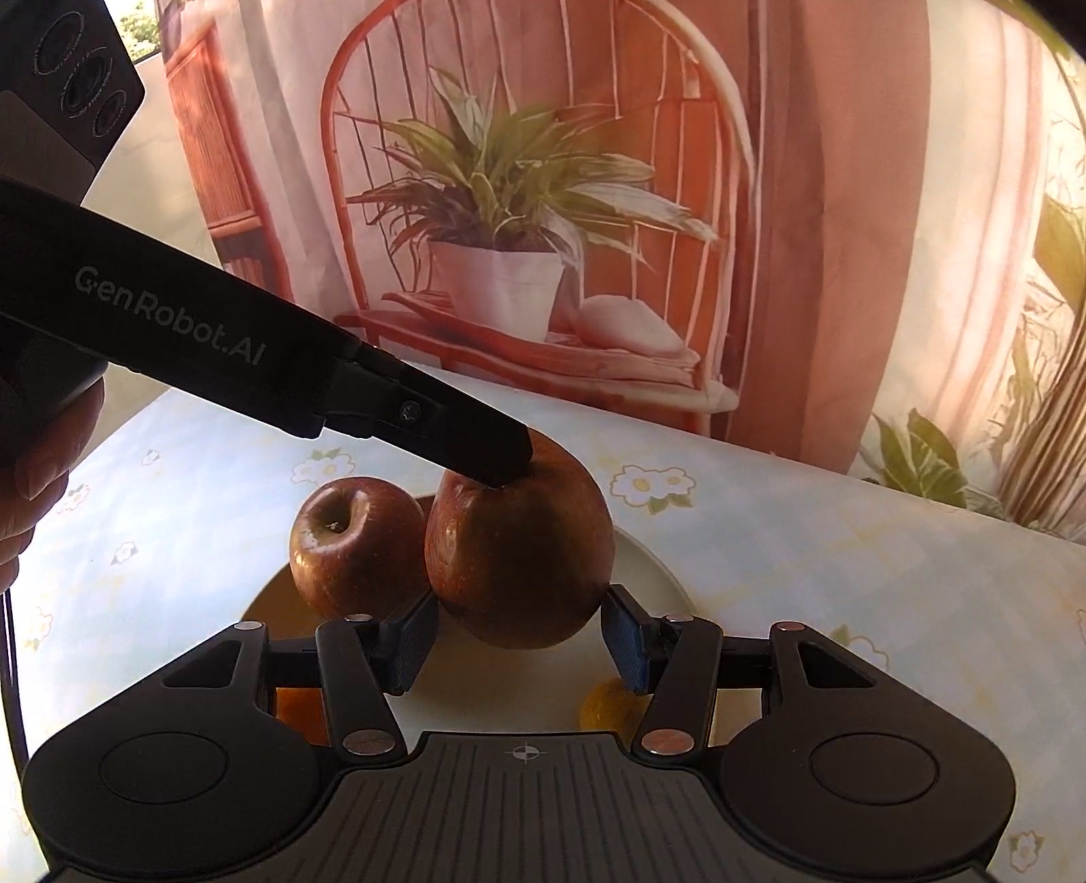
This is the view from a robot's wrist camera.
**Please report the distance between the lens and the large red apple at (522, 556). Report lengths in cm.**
Roughly 11 centimeters from the viewpoint.

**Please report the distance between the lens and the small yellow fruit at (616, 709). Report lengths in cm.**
Roughly 15 centimeters from the viewpoint.

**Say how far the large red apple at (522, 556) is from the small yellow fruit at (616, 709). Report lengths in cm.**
8 centimeters

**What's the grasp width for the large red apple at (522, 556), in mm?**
Maybe 47 millimeters.

